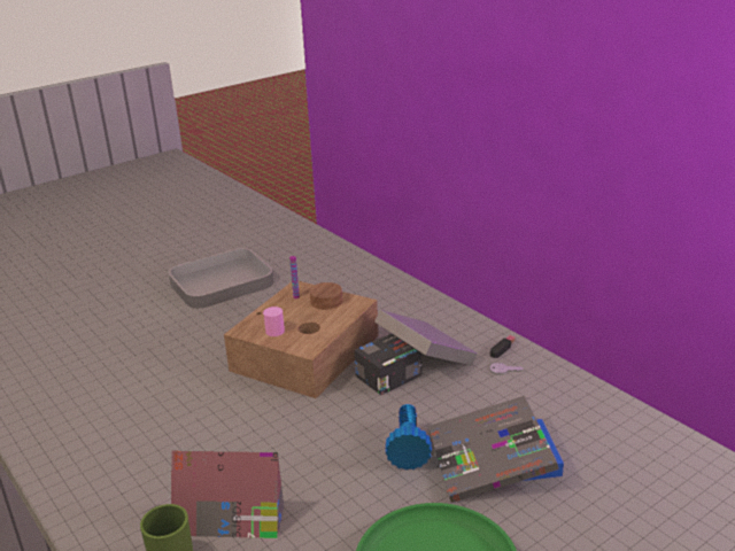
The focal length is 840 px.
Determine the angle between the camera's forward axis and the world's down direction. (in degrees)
62°.

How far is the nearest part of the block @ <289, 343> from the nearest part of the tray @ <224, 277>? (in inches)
4 inches.

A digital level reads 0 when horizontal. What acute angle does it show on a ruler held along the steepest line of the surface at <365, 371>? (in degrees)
90°.

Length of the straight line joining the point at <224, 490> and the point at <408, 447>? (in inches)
8 inches.

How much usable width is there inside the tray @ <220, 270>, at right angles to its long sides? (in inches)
4 inches.

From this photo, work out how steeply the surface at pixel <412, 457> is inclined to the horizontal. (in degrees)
90°.

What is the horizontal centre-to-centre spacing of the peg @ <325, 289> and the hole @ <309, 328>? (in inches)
3 inches.

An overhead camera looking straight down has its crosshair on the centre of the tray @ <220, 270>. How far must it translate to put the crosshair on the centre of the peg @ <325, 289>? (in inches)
9 inches.

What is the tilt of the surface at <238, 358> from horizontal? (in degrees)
90°.

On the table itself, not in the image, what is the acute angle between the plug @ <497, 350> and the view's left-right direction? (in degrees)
50°.

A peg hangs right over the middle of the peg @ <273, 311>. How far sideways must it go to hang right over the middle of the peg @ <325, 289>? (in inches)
4 inches.

